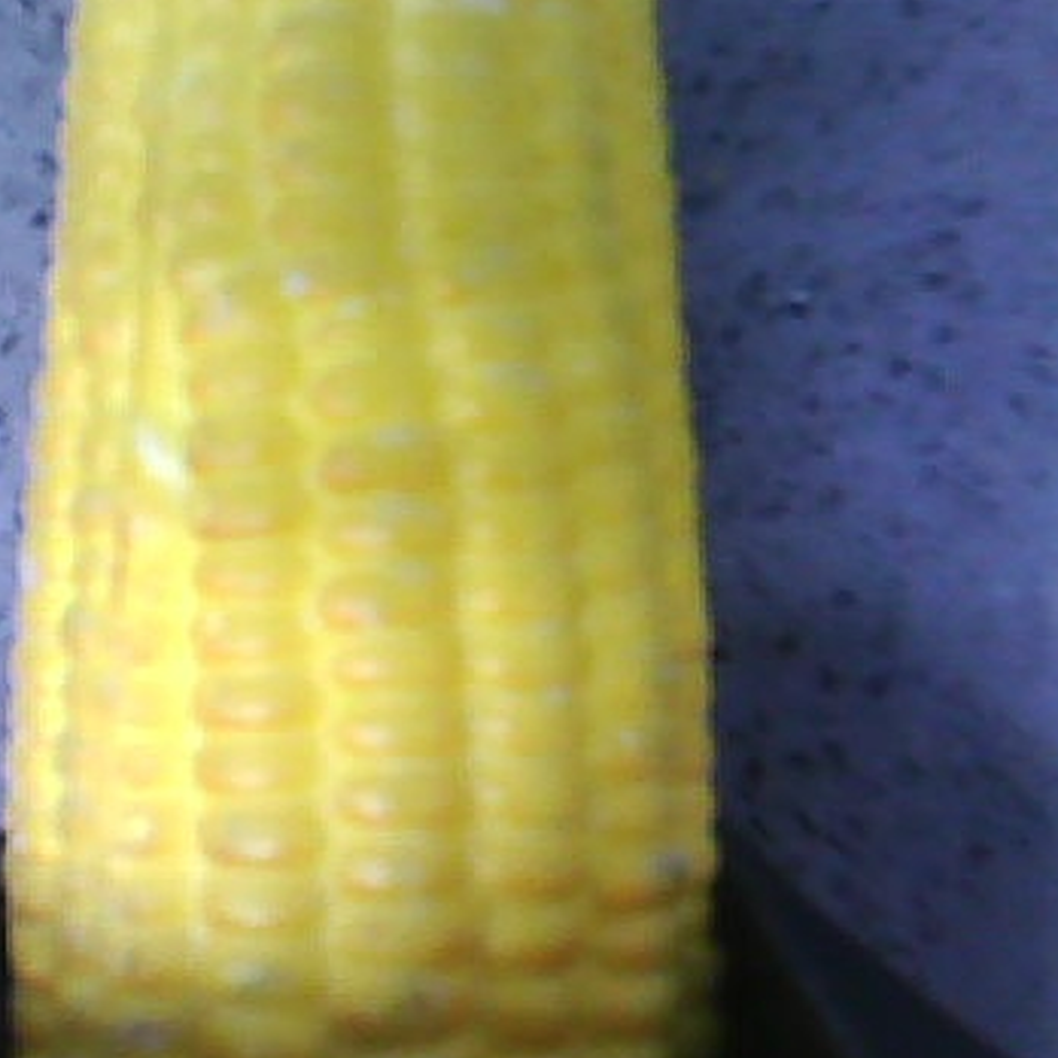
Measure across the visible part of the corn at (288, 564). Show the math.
True size ≈ 4.3 cm
Edge pixels: (26, 572), (698, 554)
Size in pixels = sqrt((698 - 26)^2 + (572 - 554)^2) = 672 px
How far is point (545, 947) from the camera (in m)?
0.083
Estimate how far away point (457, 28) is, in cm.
9.1
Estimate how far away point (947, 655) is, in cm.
14.3
